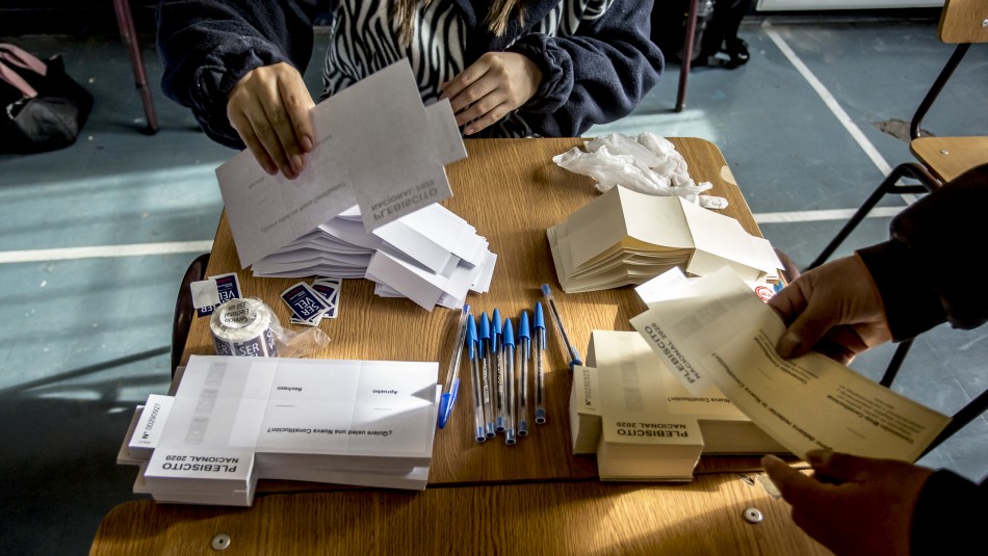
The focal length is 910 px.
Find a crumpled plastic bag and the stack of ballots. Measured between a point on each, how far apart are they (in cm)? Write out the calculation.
Crumpled plastic bag: at (638, 167), depth: about 105.6 cm
Stack of ballots: at (283, 427), depth: about 75.2 cm
Gap across the image: about 42.6 cm
Depth gap = 105.6 - 75.2 = 30.4 cm
Total distance = sqrt(gap across the image^2 + depth gap^2) = sqrt(42.6^2 + 30.4^2) = 52.3 cm
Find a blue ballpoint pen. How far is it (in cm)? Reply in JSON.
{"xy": [509, 382], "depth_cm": 82.3}
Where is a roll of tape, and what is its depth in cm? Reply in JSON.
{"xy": [243, 328], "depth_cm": 78.9}
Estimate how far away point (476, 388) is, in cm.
81.7
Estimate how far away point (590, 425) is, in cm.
75.9
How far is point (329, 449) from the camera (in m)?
0.737
